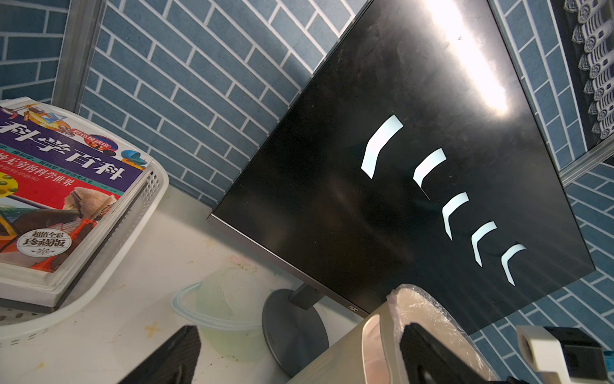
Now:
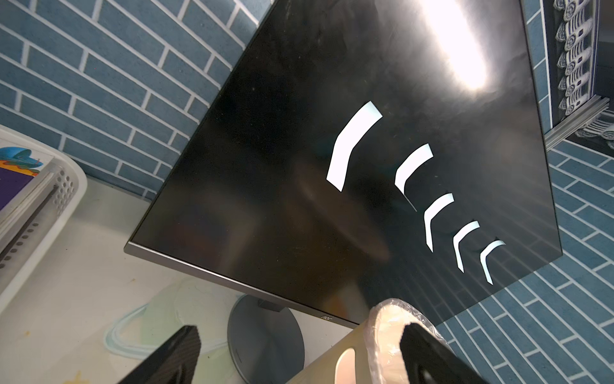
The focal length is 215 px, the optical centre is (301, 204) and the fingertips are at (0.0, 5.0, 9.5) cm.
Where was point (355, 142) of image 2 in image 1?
[381, 145]
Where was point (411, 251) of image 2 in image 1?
[432, 248]
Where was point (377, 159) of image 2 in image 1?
[399, 160]
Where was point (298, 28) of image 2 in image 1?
[345, 67]
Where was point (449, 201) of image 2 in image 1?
[465, 200]
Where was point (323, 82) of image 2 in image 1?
[359, 101]
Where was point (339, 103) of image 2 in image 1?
[370, 116]
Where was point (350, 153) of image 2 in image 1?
[378, 154]
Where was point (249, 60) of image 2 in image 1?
[312, 87]
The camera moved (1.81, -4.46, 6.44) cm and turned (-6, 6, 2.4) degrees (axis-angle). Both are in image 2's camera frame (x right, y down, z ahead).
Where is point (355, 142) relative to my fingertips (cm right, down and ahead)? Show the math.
Same point in image 1: (381, 145)
Lens distortion: small, but non-square pixels can throw off triangulation
Depth: about 19.5 cm
Right of the camera: about 4.9 cm
Down from the camera: about -5.2 cm
Offset = (right, down, depth) - fingertips = (4.9, -5.2, 19.5) - (0.0, 5.0, 9.5) = (4.9, -10.2, 10.0) cm
Between the fingers? no
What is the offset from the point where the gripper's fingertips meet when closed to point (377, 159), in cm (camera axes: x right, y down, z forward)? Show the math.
Same point in image 1: (399, 160)
Lens distortion: small
Corrected for the turn = (399, 160) rotated by (6, -6, -2.4) degrees = (373, 135)
Disparity in y = 135 - 159 = -24 px
Pixels from centre = 135 - 204 = -69 px
Depth = (focal length * move down - pixels from centre * move ahead) / disparity = (215 * (-4.46) - (-69) * 6.44) / (-24) = (-958.9 - (-444.36)) / (-24) = -514.54 / (-24) = 21.4 cm
Right of the camera: about 7.7 cm
Down from the camera: about -4.2 cm
Offset = (right, down, depth) - fingertips = (7.7, -4.2, 21.4) - (0.0, 5.0, 9.5) = (7.7, -9.2, 11.9) cm
Between the fingers? no
